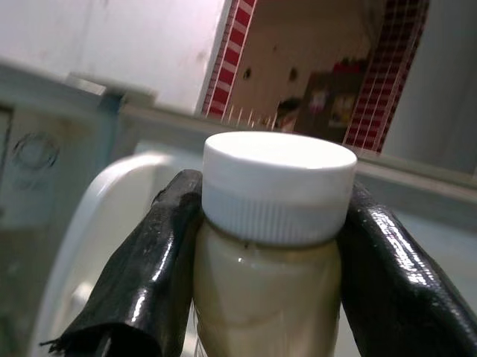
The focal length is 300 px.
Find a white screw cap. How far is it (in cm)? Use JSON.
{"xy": [277, 189], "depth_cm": 5.8}
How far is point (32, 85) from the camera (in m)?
0.249
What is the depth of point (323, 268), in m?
0.067
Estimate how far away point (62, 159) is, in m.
0.332
